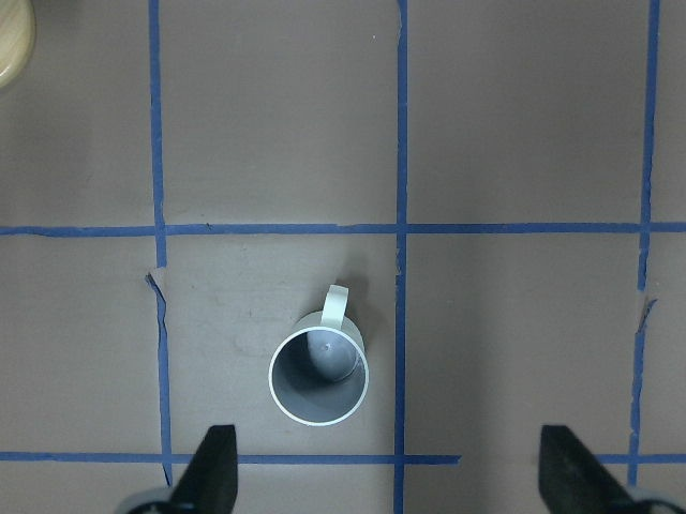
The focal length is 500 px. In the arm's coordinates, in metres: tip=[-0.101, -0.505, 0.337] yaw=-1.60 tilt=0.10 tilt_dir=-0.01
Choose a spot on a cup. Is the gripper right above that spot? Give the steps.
Cup: at (317, 368)
Spot straight below the gripper: (362, 311)
Offset right in the image ~ -0.046 m
Offset up in the image ~ -0.058 m
Image right, in the arm's axes = (cos(yaw), sin(yaw)) = (cos(-1.60), sin(-1.60)) = (-0.029, -1.000)
Image up, in the arm's axes = (-sin(yaw), cos(yaw)) = (1.000, -0.029)
Move = offset right * image right + offset up * image up = -0.046 * (-0.029, -1.000) + (-0.058) * (1.000, -0.029) = (-0.057, 0.048) m
New position = tip + move = (-0.101, -0.505) + (-0.057, 0.048) = (-0.158, -0.457) m
Length of the move = sqrt((-0.057)**2 + 0.048**2) = 0.075 m
Lined up (within 0.02 m)? 0.075 >= 0.02, so no
